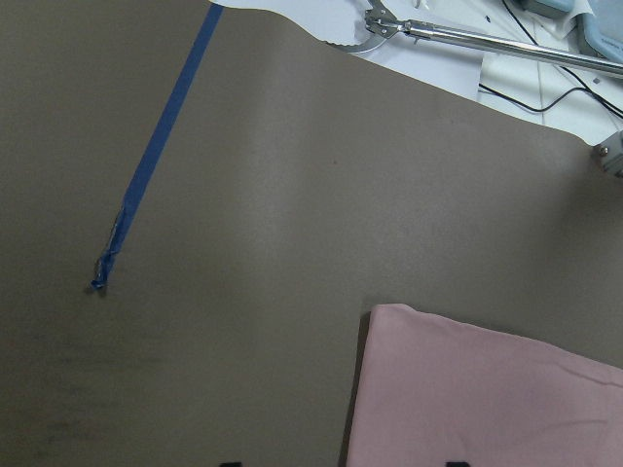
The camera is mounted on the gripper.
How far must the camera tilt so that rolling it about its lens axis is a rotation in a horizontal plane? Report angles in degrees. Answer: 30
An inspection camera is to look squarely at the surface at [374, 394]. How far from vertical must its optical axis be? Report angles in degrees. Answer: 1
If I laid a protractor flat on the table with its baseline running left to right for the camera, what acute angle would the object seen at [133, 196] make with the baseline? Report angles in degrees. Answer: 79
